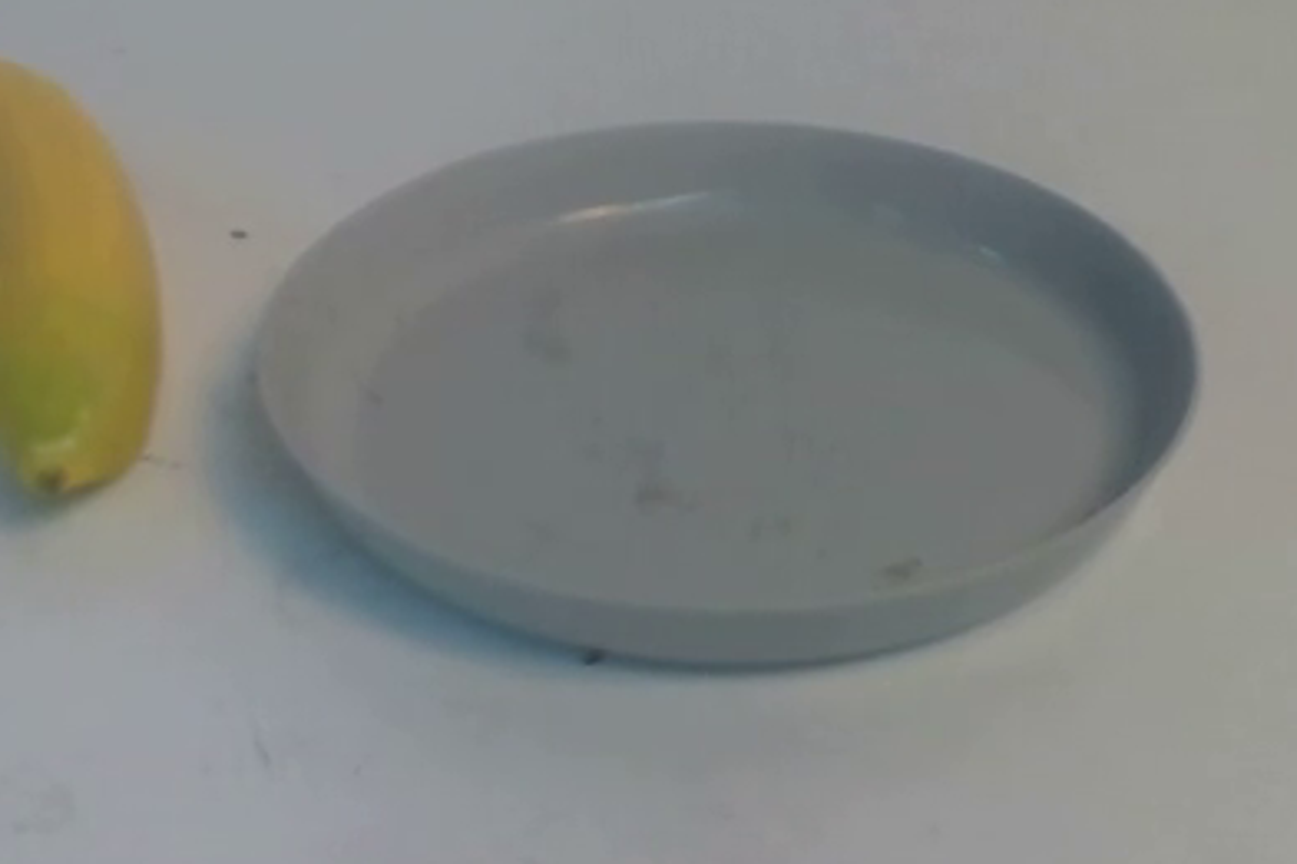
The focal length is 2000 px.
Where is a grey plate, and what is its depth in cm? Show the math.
Pixel: (726, 375)
Edges: (259, 395), (1192, 395)
Size in pixels = 1192 - 259 = 933 px
Actual size ≈ 18.8 cm
Distance from the camera = focal length · actual size / size in pixels = 2000 · 18.8 / 933 = 40.3 cm
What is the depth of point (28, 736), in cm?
34.4
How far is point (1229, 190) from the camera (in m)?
0.520
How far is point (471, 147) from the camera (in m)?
0.524
